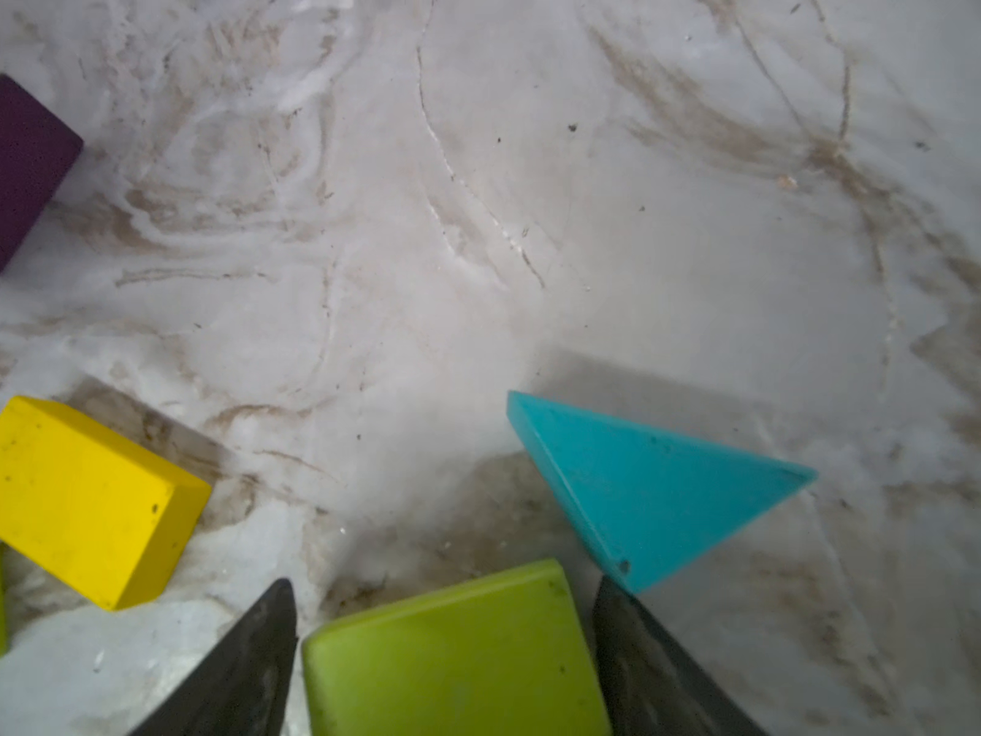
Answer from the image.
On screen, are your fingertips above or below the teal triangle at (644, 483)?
below
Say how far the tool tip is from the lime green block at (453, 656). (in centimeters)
1.3 cm
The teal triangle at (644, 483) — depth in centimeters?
7.7 cm
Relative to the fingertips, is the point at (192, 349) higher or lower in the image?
higher
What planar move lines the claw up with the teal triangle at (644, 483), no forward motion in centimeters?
right: 3.7 cm, up: 3.5 cm
